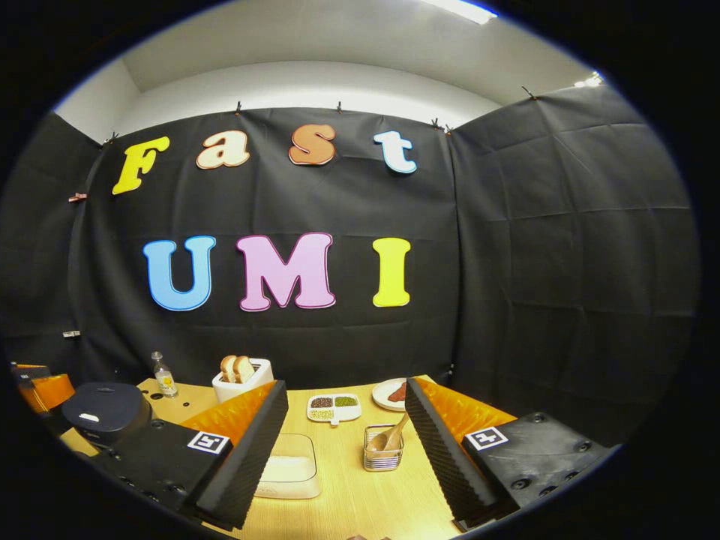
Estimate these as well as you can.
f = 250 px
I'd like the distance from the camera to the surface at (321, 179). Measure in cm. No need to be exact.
The camera is 93 cm from the surface at (321, 179).
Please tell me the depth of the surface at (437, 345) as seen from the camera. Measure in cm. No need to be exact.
It's roughly 104 cm from the lens.
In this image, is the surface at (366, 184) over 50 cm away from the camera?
yes
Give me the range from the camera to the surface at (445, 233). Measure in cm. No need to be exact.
Estimated at 110 cm.
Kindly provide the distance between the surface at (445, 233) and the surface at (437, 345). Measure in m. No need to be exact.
Roughly 0.60 m.
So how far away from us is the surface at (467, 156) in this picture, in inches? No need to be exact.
The depth is 44 in.
